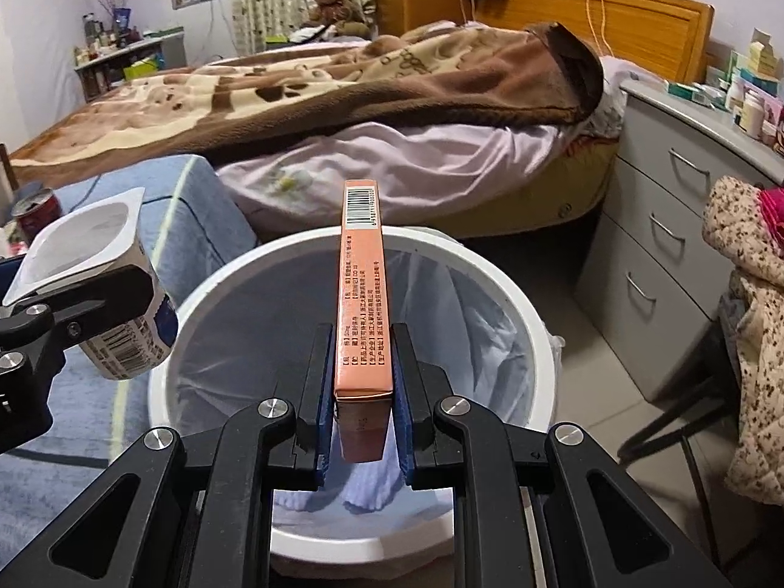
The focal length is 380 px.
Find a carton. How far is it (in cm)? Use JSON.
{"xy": [363, 354], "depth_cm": 9.8}
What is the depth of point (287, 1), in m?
2.20
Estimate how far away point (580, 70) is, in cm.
59.0
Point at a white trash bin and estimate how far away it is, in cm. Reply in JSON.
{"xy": [248, 324], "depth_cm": 27.6}
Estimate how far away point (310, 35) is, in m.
2.12
